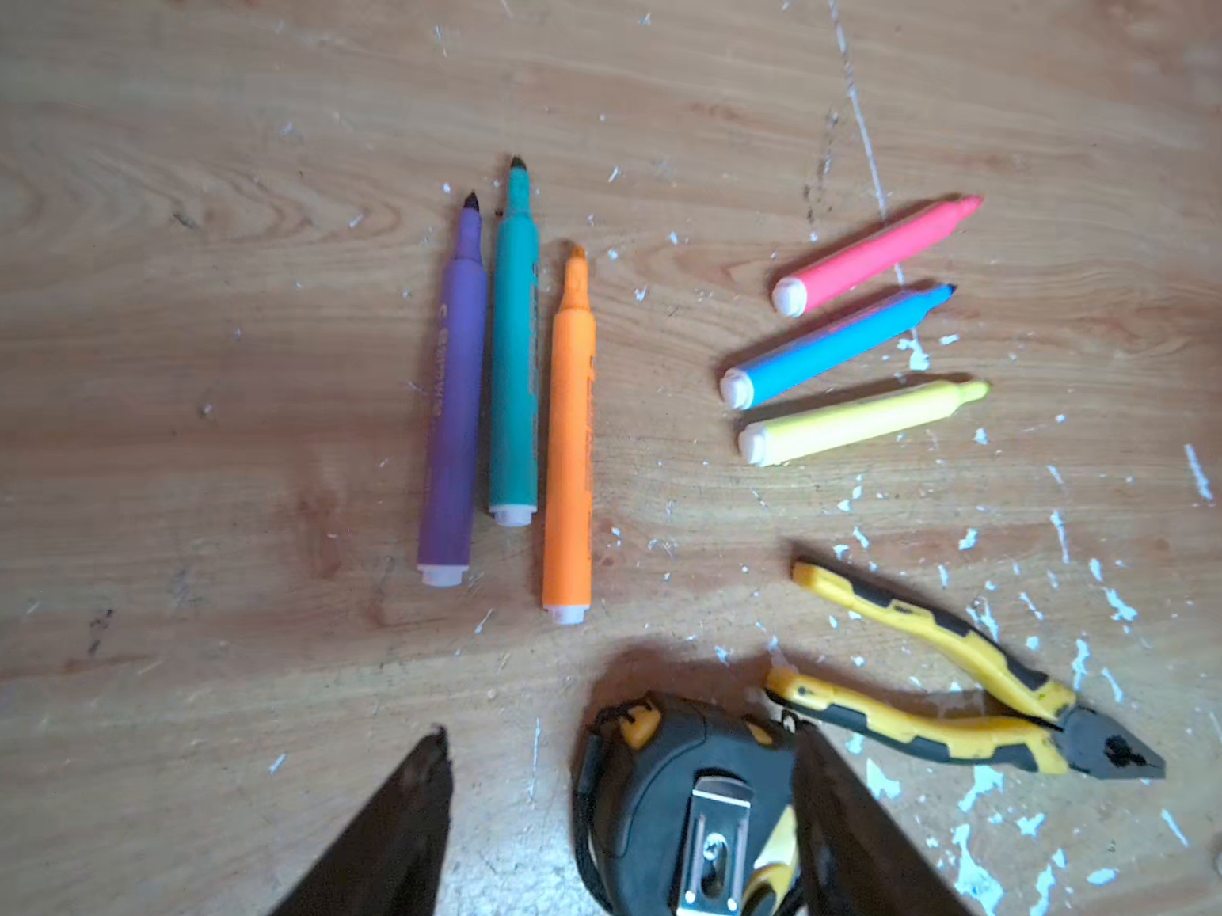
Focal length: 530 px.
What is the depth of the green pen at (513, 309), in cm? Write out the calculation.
True size ≈ 12.2 cm
Opposite edges: (513, 526), (514, 158)
Size in pixels = sqrt((514 - 513)^2 + (526 - 158)^2) = 368 px
Depth = focal length * true size / size in pixels = 530 * 12.2 / 368 = 17.6 cm
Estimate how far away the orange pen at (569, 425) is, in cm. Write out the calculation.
True size ≈ 12.1 cm
Opposite edges: (566, 624), (573, 249)
Size in pixels = sqrt((573 - 566)^2 + (624 - 249)^2) = 375 px
Depth = focal length * true size / size in pixels = 530 * 12.1 / 375 = 17.1 cm
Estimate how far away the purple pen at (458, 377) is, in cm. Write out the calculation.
True size ≈ 12.4 cm
Opposite edges: (441, 586), (474, 194)
Size in pixels = sqrt((474 - 441)^2 + (586 - 194)^2) = 393 px
Depth = focal length * true size / size in pixels = 530 * 12.4 / 393 = 16.7 cm
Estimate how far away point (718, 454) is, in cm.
20.5
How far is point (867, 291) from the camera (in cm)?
23.5
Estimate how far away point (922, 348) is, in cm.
23.9
